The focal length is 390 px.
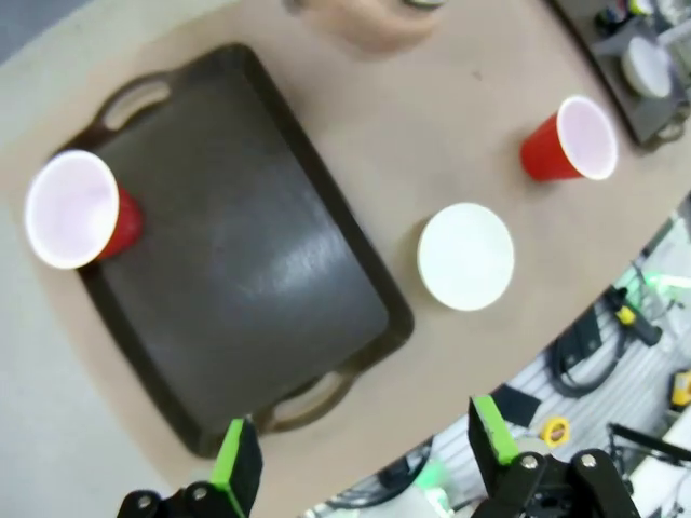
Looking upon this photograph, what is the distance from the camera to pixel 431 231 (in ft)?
1.30

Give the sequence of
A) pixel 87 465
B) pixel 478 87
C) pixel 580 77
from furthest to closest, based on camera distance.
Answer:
pixel 580 77, pixel 478 87, pixel 87 465

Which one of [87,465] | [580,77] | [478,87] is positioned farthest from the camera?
[580,77]

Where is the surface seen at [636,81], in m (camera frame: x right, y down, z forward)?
(0.494, -0.311, 0.479)

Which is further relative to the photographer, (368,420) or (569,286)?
(569,286)

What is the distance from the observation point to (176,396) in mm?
386

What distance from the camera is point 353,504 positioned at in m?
0.53

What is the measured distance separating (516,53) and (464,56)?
0.10 metres

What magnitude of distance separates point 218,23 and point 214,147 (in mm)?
170

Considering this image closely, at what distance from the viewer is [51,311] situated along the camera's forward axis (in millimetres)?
362

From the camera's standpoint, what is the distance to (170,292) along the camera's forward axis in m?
0.39

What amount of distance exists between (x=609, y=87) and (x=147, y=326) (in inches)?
30.40

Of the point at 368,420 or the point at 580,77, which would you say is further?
the point at 580,77

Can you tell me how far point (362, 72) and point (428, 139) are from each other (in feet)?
0.37

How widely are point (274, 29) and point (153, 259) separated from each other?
0.31 meters

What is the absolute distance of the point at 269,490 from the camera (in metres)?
0.41

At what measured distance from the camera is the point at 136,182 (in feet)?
1.25

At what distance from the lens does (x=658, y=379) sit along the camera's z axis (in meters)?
0.70

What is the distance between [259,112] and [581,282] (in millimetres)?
481

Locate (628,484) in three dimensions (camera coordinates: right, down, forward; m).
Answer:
(0.645, 0.498, 0.618)

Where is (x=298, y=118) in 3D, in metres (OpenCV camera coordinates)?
(-0.053, -0.165, 0.419)

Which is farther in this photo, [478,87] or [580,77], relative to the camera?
[580,77]

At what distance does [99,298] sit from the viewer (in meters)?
0.36
